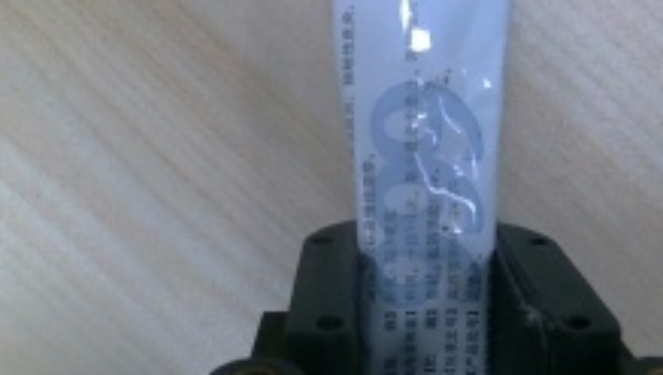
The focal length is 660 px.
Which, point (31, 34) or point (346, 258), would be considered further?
point (31, 34)

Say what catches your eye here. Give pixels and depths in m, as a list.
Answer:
- white ointment tube (437, 149): 0.087 m

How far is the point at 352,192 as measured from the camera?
3.81 inches

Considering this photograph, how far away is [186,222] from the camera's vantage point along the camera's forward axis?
115mm

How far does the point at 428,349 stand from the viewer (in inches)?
3.62

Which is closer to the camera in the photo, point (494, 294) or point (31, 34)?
point (494, 294)

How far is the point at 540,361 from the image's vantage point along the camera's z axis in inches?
2.87

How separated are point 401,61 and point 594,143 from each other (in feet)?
0.12

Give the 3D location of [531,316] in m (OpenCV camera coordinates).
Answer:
(0.024, 0.015, 0.076)

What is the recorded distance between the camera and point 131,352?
0.12m

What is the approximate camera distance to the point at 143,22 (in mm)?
110

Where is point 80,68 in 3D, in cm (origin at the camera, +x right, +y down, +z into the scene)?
(-4.2, -2.0, 11.3)

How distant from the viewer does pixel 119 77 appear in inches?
4.43

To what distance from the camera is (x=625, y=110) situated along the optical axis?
0.331 feet

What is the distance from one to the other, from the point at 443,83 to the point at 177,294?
0.206 ft

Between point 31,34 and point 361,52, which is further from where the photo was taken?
point 31,34

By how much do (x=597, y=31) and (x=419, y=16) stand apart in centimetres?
3.3

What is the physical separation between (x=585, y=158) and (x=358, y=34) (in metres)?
0.04
